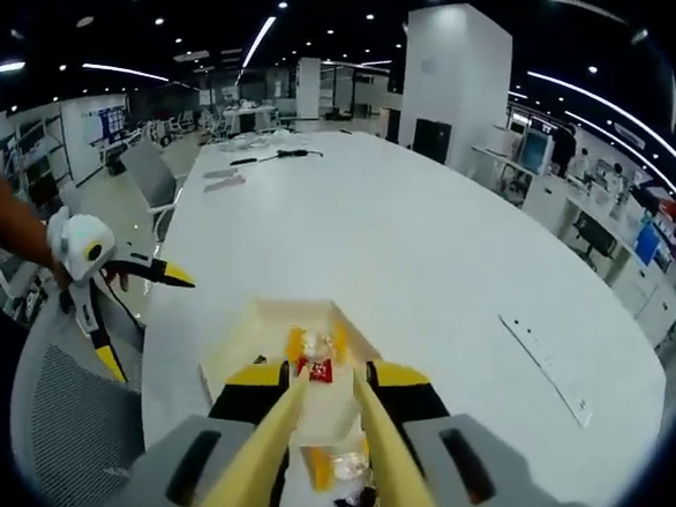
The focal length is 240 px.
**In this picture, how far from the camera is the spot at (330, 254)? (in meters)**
0.477 m

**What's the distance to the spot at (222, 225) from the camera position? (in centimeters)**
54.1 cm

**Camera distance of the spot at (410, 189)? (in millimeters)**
788 mm

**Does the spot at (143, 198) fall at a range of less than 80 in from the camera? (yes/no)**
yes

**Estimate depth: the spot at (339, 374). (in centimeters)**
27.6 cm

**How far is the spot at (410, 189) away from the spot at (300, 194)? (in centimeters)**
37.0 cm

